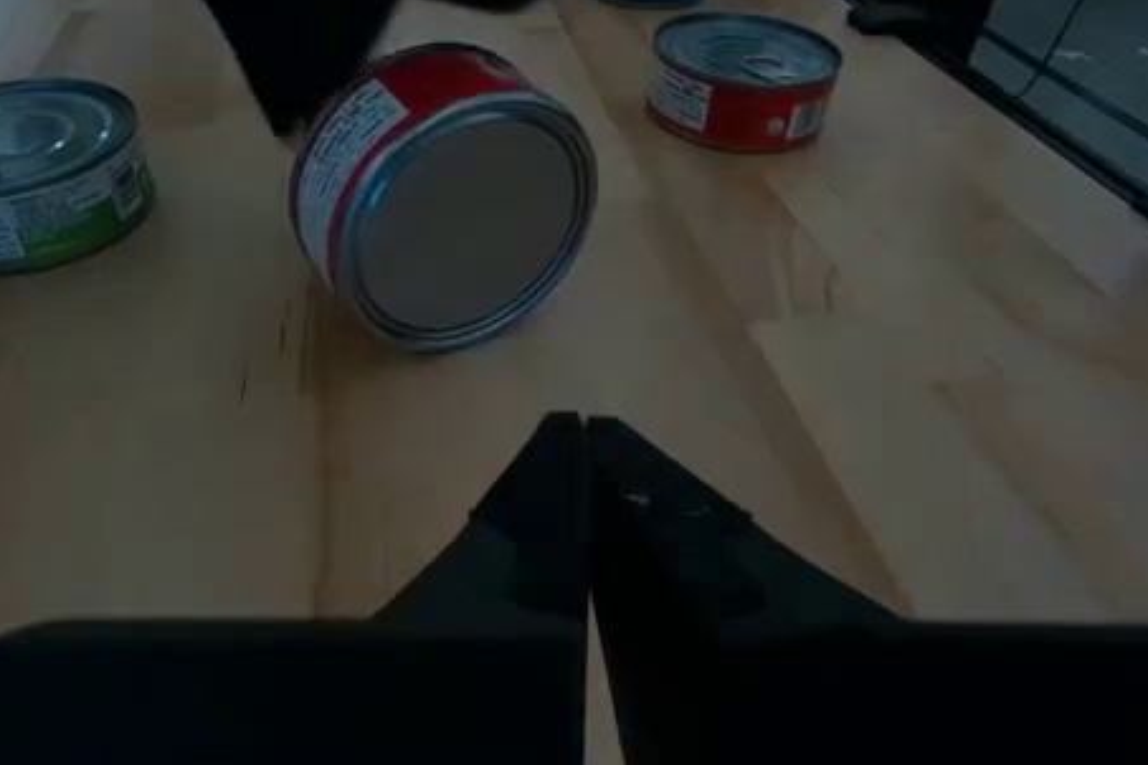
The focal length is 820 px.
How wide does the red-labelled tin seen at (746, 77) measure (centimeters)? 7 cm
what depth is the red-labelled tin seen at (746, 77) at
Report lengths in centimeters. 35 cm
